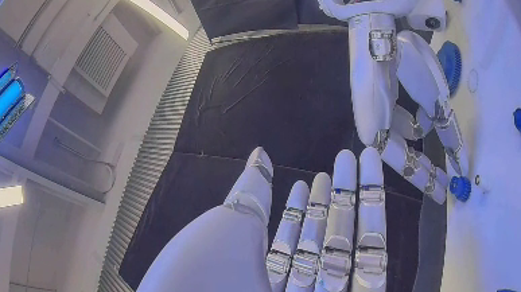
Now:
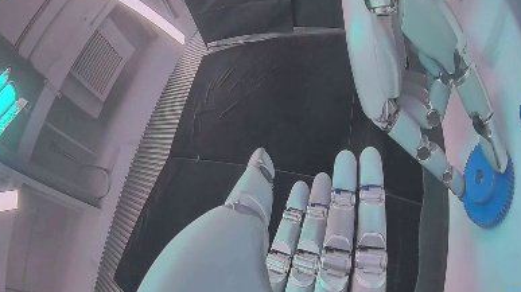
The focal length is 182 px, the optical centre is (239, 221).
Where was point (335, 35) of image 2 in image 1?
[340, 32]
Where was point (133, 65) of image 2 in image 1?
[137, 60]
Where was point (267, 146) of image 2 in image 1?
[266, 144]
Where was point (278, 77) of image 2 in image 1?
[281, 74]
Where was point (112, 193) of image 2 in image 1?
[116, 188]
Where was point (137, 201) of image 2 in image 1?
[142, 195]
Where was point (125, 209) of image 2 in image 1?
[130, 203]
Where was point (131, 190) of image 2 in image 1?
[134, 185]
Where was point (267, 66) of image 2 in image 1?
[270, 63]
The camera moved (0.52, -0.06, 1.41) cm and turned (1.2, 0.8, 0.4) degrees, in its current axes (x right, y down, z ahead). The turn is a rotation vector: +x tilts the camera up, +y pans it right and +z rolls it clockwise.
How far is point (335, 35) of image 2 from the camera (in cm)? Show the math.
In image 1: (340, 32)
Lens distortion: too large to triangulate
Depth by eye ≈ 78.5 cm
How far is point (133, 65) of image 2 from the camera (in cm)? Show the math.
In image 1: (137, 60)
Lens distortion: too large to triangulate
Depth by eye ≈ 152.7 cm
